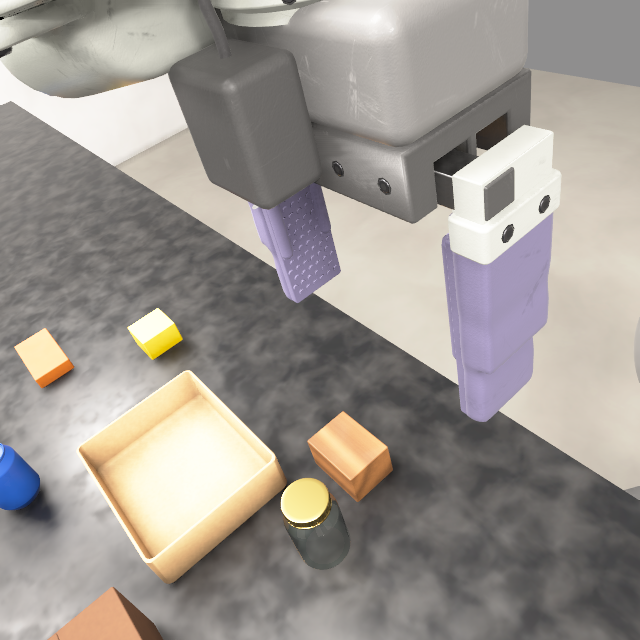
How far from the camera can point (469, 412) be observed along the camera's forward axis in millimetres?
200

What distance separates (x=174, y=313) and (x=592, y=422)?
3.986 ft

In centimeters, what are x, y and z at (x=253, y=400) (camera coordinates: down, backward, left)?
(11.5, -83.7, 9.5)

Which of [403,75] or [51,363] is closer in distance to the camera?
[403,75]

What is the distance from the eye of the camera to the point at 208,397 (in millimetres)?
814

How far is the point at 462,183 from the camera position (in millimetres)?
139

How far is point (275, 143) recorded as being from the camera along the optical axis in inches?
5.82

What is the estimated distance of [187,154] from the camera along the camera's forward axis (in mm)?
3473

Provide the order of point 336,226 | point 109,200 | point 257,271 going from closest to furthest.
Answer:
point 257,271 → point 109,200 → point 336,226

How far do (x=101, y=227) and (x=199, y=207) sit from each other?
1.719 meters

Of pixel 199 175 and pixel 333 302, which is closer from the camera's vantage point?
pixel 333 302

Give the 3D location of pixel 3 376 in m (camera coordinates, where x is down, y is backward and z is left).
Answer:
(0.097, -0.999, 0.541)

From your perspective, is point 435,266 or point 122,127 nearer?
point 435,266

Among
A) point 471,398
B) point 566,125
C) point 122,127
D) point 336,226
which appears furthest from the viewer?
point 122,127

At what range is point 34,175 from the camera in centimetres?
160.2

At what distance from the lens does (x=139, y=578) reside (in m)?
0.677

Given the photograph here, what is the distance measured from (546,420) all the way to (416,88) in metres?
1.690

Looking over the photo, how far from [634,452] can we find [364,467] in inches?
46.61

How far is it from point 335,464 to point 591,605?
287mm

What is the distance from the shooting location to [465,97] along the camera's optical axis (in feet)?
0.452

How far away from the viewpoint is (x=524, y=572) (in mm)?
591

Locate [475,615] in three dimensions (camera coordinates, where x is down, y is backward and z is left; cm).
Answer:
(28.9, -57.2, -15.2)

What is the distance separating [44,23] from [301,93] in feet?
0.192
